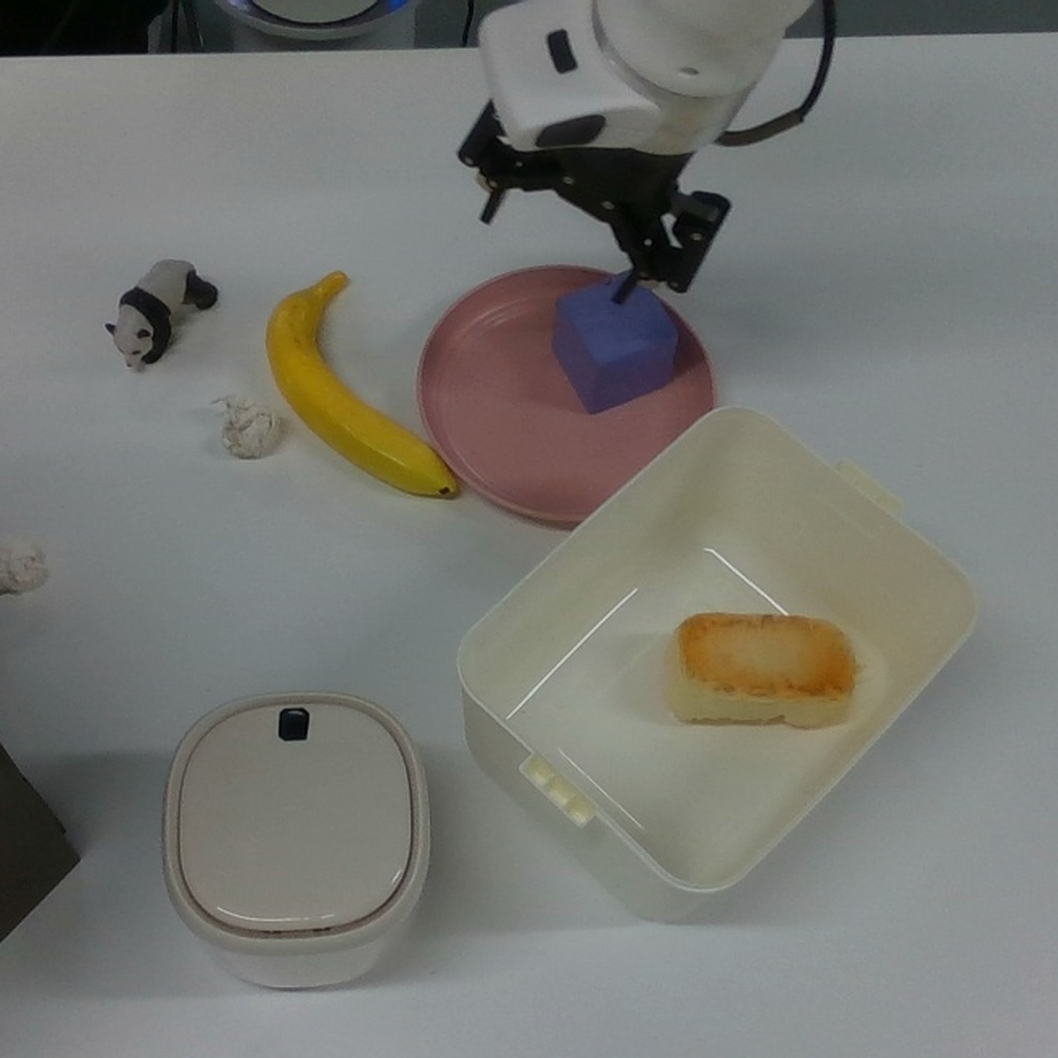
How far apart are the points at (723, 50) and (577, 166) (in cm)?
12.1
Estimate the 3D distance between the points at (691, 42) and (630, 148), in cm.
8.6
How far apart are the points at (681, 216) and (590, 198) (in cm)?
5.2
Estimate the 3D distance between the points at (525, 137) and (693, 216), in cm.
14.1
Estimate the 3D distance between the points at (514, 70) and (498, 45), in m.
0.015
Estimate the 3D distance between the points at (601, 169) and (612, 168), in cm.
0.7
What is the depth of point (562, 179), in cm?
76.6
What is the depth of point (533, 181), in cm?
78.4
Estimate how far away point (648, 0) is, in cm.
60.8
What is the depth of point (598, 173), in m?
0.719
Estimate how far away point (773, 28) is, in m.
0.602
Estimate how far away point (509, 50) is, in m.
0.653
